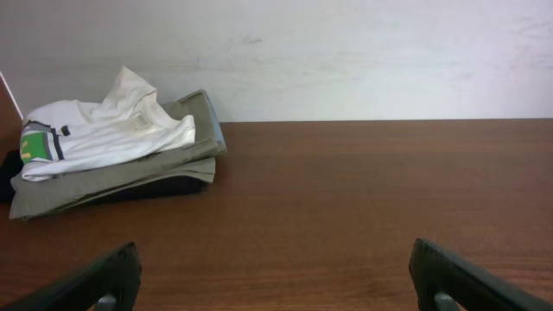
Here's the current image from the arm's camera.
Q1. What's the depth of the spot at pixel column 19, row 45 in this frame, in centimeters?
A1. roughly 54.7 cm

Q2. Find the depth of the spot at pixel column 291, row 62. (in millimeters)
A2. roughly 564 mm

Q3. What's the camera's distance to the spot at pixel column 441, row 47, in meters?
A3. roughly 0.551 m

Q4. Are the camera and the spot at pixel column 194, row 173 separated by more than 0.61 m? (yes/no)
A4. no

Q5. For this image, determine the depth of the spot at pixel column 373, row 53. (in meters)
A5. roughly 0.557 m

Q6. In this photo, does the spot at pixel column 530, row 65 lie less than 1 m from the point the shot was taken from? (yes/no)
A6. yes

